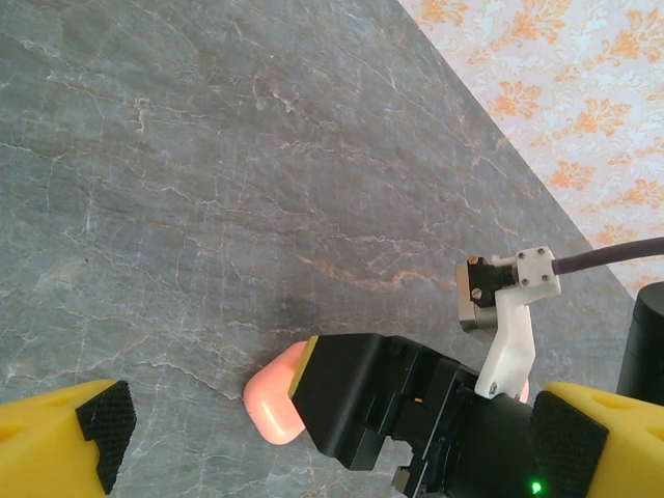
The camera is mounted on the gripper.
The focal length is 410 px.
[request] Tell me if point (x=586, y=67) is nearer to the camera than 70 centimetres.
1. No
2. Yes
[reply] 2. Yes
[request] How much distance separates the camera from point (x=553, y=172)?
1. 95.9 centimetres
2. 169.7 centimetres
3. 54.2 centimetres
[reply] 3. 54.2 centimetres
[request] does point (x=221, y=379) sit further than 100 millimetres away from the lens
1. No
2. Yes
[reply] 2. Yes
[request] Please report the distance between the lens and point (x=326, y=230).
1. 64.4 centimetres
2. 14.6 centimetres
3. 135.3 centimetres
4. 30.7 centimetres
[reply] 4. 30.7 centimetres
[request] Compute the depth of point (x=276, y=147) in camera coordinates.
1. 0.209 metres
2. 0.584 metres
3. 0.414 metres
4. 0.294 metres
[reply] 4. 0.294 metres
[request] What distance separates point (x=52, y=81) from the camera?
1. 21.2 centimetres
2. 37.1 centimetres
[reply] 1. 21.2 centimetres
